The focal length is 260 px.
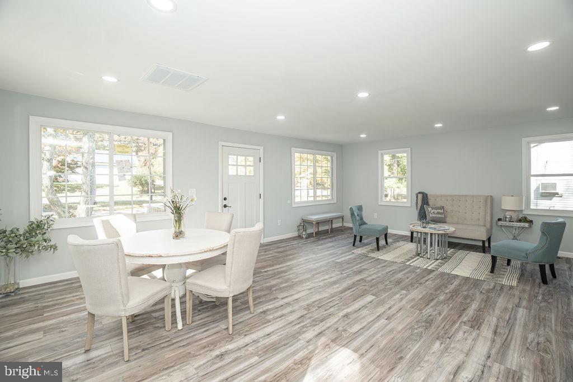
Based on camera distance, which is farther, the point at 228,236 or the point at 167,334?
the point at 228,236

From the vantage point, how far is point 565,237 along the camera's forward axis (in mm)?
4801

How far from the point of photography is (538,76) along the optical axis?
2840mm

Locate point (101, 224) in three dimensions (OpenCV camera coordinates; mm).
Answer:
(-2329, 422, 3264)

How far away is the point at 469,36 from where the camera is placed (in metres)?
2.05

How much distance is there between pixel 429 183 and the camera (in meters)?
6.43

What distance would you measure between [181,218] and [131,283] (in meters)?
0.83

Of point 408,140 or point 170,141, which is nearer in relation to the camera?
point 170,141

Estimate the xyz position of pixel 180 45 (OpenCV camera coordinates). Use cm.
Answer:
(-89, -122, 217)

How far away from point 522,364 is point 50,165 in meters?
5.63

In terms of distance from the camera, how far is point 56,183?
3664mm

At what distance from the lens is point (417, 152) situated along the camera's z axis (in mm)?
6609

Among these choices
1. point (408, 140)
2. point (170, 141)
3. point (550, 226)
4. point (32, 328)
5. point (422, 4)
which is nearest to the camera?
point (422, 4)

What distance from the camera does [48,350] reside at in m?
2.17

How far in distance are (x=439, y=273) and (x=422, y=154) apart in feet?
11.4

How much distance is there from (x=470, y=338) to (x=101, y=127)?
5.29 metres

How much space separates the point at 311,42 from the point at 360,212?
441 cm

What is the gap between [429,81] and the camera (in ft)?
9.75

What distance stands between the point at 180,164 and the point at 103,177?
3.84 feet

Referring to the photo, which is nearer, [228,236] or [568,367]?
[568,367]

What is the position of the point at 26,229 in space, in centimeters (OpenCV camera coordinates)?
(-330, 49, 330)

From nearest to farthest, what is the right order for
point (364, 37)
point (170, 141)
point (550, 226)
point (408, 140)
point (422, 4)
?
point (422, 4), point (364, 37), point (550, 226), point (170, 141), point (408, 140)

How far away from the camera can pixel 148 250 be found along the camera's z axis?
2406 mm
